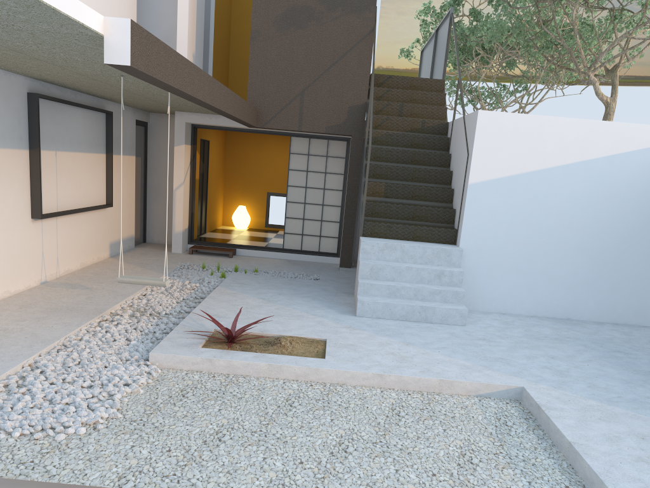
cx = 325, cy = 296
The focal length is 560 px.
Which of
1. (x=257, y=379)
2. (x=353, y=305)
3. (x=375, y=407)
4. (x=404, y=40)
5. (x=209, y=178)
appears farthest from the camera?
(x=404, y=40)

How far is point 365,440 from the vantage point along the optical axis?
136 inches

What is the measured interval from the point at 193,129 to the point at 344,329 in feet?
17.1

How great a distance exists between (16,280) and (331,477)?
4436 millimetres

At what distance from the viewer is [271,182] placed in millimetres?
11867

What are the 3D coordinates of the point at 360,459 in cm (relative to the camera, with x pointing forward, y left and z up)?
(322, -20, -93)

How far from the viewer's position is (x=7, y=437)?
3123 millimetres

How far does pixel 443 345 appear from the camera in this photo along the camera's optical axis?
513 centimetres

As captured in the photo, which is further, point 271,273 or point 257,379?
point 271,273

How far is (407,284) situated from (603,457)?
3133 millimetres

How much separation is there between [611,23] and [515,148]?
12.5 ft

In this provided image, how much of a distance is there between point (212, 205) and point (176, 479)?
872 cm

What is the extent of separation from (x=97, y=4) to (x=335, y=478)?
6873 mm

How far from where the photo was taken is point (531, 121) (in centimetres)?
613

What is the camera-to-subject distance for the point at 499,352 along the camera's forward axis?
16.7 feet

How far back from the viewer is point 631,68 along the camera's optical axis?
17.4 meters

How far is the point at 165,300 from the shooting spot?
608cm

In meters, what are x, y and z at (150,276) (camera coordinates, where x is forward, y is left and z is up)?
(7.22, 2.25, 0.27)

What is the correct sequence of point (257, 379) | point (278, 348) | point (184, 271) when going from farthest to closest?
point (184, 271)
point (278, 348)
point (257, 379)

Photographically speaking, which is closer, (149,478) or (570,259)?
(149,478)

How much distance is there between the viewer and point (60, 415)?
336 centimetres

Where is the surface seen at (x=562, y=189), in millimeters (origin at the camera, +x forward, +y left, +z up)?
(6286, -2666, 1210)
